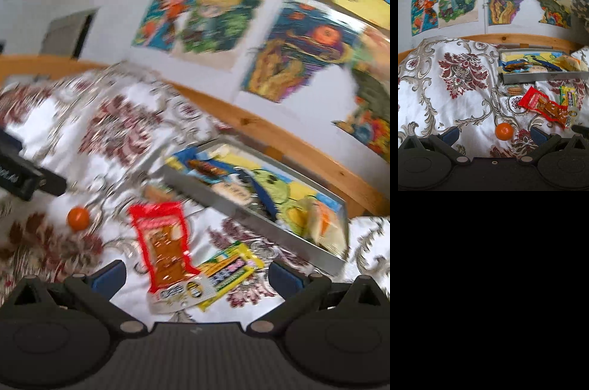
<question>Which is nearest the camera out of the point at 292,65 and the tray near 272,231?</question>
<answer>Of the two, the point at 292,65 and the tray near 272,231, the one nearest the camera is the tray near 272,231.</answer>
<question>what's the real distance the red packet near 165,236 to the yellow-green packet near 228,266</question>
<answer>A straight line from the red packet near 165,236 to the yellow-green packet near 228,266 would be 96 mm long.</answer>
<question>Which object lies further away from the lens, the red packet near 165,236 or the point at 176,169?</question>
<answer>Looking at the red packet near 165,236 and the point at 176,169, the one further back is the point at 176,169.</answer>
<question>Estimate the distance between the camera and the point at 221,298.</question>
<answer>The estimated depth of the point at 221,298 from the camera is 261 mm.</answer>
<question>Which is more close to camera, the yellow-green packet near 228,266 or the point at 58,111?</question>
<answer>Looking at the yellow-green packet near 228,266 and the point at 58,111, the camera sits closer to the yellow-green packet near 228,266.</answer>
